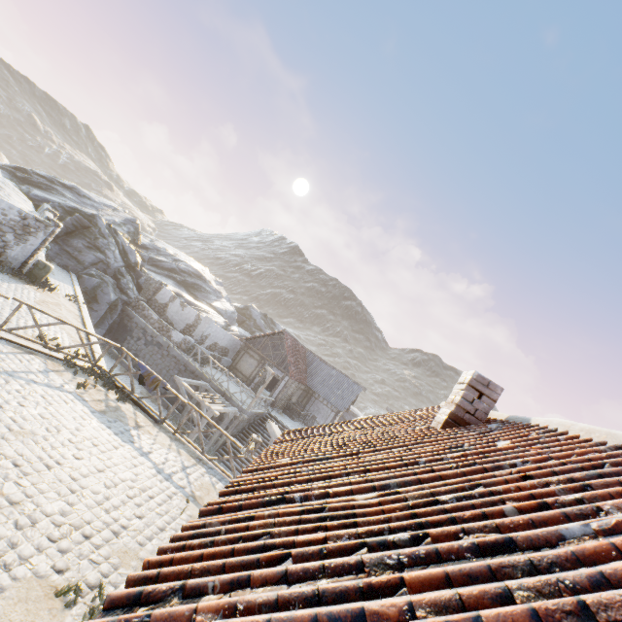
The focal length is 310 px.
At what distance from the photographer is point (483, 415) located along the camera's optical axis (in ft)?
16.8

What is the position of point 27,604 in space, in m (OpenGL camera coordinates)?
(-3.84, -3.98, -4.21)

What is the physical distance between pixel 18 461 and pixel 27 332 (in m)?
6.73

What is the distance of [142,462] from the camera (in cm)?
855

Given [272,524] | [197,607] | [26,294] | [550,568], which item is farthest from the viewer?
[26,294]

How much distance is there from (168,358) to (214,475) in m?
14.7

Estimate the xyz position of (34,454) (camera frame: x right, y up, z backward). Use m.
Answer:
(-5.77, -2.99, -6.49)

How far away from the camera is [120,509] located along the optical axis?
6.62 meters

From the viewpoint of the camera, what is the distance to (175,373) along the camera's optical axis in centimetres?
2234

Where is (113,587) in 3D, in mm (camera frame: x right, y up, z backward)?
(-3257, -4553, -5121)

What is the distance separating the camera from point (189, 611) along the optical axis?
5.47 feet

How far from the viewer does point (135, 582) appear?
203 centimetres

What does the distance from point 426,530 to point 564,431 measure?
286 cm

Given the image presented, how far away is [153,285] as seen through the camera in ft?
89.6

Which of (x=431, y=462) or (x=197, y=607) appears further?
(x=431, y=462)

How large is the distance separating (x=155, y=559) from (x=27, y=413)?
7.68 m

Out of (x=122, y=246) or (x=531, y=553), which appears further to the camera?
(x=122, y=246)

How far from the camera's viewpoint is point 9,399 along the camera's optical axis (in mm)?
7430

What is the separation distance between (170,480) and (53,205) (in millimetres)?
26648

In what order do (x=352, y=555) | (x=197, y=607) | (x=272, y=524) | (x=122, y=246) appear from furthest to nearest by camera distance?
(x=122, y=246) > (x=272, y=524) > (x=352, y=555) > (x=197, y=607)

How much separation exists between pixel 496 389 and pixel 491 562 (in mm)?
4206

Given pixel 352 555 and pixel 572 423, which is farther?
pixel 572 423

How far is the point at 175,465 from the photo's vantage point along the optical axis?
9.46m
